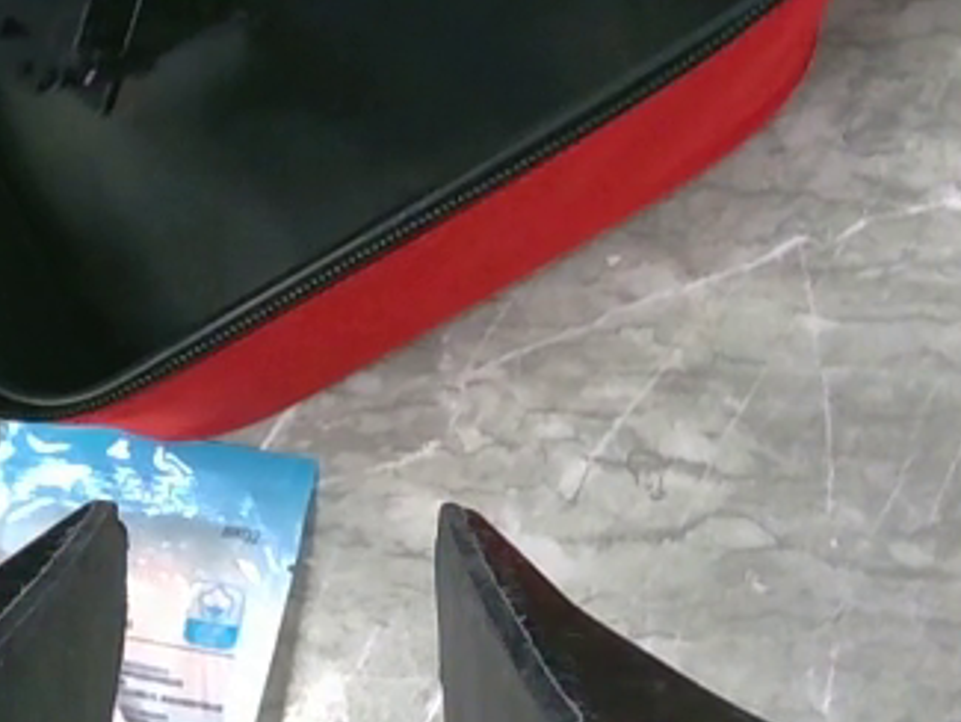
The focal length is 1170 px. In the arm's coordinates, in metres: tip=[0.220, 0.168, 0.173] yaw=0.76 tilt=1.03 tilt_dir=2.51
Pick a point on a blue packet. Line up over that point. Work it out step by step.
Blue packet: pixel (214, 513)
Going straight down, the gripper lands at: (481, 535)
Error right in the picture ≈ -0.072 m
Error up in the picture ≈ 0.006 m
Picture right, in the arm's axes = (cos(yaw), sin(yaw)) = (cos(0.76), sin(0.76)) = (0.725, 0.689)
Picture up, in the arm's axes = (-sin(yaw), cos(yaw)) = (-0.689, 0.725)
Move = error right × picture right + error up × picture up = -0.072 × (0.725, 0.689) + 0.006 × (-0.689, 0.725) = (-0.056, -0.045) m
New position = tip + move = (0.220, 0.168) + (-0.056, -0.045) = (0.164, 0.123) m
Length of the move = √((-0.056)² + (-0.045)²) = 0.072 m
Already lined up (within 0.02 m)? 0.072 ≥ 0.02, so no
